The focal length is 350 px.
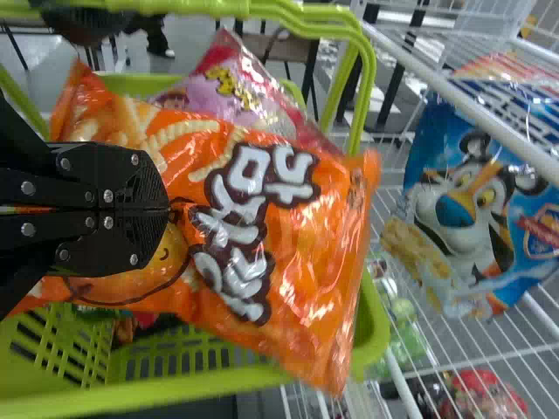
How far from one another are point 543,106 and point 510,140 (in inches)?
8.52

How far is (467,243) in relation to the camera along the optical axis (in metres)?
0.404

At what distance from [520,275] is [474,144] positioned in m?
0.161

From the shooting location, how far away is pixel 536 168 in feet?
0.706

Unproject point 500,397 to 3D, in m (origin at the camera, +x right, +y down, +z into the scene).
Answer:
(0.276, 0.242, 0.432)

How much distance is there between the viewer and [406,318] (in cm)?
69.0

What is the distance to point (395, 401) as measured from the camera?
23.37 inches

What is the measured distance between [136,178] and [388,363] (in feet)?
1.150

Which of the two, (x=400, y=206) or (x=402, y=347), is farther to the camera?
(x=402, y=347)

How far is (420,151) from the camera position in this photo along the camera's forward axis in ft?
1.591

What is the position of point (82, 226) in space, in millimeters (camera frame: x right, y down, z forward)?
(-72, 7, 123)

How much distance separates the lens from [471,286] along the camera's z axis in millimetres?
404

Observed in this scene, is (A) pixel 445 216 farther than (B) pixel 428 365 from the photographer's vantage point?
No

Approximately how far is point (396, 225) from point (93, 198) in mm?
439

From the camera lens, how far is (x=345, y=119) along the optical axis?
2.314 m

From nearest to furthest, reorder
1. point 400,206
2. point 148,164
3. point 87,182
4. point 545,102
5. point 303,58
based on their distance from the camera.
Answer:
point 87,182 → point 148,164 → point 545,102 → point 400,206 → point 303,58

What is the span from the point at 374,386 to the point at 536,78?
0.539 m

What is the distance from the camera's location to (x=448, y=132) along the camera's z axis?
44.3cm

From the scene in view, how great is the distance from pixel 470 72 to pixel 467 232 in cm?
21.2

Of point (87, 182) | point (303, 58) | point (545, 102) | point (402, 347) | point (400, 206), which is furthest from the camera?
point (303, 58)

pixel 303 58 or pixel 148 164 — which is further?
pixel 303 58

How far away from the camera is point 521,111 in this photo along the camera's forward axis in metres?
0.389

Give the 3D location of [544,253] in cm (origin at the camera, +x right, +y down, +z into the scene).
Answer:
(26.6, 4.7, 34.7)
